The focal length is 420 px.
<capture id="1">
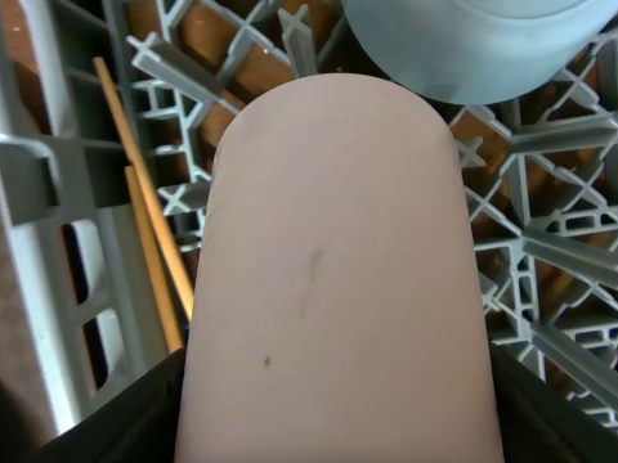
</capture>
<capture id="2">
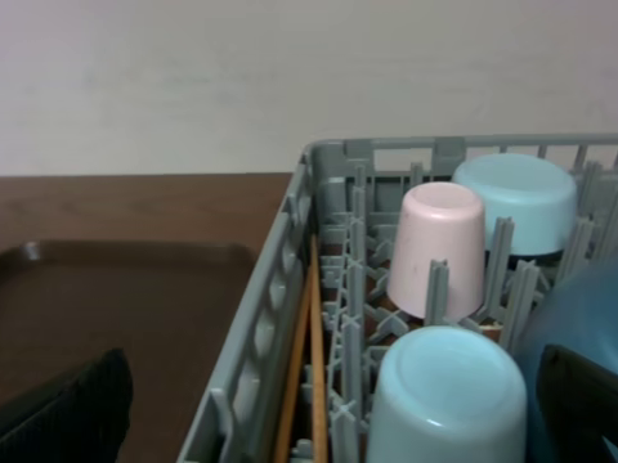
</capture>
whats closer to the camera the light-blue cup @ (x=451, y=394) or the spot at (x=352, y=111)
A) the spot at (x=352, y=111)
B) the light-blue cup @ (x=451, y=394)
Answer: B) the light-blue cup @ (x=451, y=394)
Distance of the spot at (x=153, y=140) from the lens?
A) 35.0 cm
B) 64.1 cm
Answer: B) 64.1 cm
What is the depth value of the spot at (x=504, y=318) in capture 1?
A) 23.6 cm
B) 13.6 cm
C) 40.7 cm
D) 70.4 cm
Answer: A) 23.6 cm
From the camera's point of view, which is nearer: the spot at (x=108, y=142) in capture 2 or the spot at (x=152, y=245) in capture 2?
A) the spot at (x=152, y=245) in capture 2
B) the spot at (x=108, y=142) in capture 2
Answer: A) the spot at (x=152, y=245) in capture 2
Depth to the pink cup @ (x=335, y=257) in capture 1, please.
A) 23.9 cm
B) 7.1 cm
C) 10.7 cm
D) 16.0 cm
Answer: B) 7.1 cm
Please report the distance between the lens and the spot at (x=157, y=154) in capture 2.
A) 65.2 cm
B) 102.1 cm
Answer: A) 65.2 cm
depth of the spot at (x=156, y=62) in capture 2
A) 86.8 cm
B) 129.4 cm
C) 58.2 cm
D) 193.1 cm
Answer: C) 58.2 cm
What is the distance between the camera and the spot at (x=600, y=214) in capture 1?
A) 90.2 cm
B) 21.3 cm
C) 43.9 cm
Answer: B) 21.3 cm
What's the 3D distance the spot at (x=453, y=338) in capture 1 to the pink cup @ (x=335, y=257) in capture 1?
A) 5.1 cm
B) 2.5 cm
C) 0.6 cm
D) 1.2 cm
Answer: B) 2.5 cm
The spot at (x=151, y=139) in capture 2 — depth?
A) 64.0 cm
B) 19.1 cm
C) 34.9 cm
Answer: A) 64.0 cm
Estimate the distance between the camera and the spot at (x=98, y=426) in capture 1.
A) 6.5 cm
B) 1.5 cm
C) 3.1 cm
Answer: A) 6.5 cm
